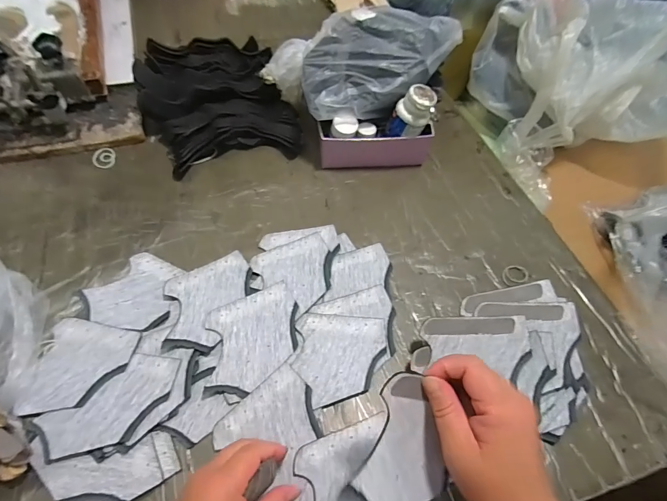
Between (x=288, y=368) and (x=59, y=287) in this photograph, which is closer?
(x=288, y=368)

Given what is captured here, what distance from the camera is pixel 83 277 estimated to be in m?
0.452

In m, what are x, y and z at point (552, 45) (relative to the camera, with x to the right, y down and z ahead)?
(0.314, -0.294, 0.561)

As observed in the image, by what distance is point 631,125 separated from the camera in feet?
1.960

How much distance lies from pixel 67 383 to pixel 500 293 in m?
0.476

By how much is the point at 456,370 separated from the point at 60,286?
1.526 ft

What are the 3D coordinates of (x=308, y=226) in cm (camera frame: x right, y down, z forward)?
(-3.7, -3.3, 52.4)

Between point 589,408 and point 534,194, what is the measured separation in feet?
1.037

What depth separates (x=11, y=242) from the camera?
1.550ft

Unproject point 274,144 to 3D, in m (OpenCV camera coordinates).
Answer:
(-0.098, -0.171, 0.604)

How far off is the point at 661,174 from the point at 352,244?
2.028ft

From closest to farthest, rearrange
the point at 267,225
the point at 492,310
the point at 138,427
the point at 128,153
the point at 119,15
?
the point at 138,427
the point at 492,310
the point at 267,225
the point at 128,153
the point at 119,15

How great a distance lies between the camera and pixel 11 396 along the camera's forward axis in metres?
0.355

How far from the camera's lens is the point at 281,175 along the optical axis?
1.878 feet

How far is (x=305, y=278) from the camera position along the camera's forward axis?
467mm

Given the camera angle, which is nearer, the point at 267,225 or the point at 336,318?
the point at 336,318

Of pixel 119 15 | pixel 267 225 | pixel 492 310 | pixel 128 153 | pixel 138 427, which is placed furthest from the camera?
pixel 119 15

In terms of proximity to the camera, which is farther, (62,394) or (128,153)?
(128,153)

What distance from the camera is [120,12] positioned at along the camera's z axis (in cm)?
74.5

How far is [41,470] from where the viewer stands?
1.068ft

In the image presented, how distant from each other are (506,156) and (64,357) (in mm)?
678

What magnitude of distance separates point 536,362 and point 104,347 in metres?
0.461

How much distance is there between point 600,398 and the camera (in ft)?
1.355
